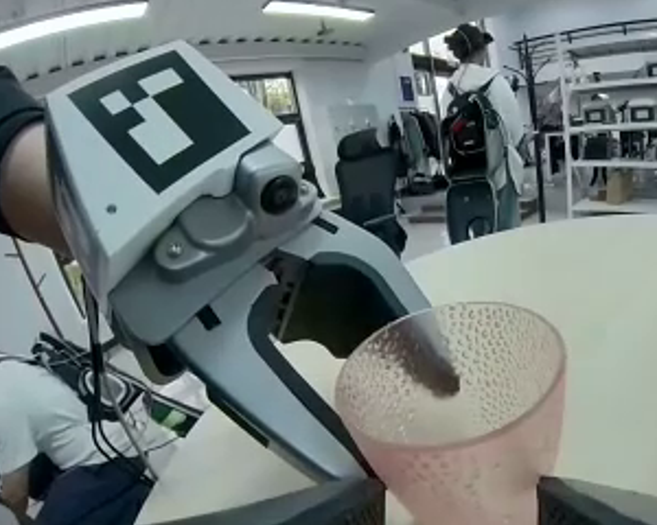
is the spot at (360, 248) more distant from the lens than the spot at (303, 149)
No

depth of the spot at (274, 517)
6.3 centimeters

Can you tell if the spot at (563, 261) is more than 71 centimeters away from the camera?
No

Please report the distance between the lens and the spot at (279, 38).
500.7 centimeters

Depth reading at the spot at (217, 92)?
15.3 centimeters

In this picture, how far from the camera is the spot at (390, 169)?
223.5 centimeters

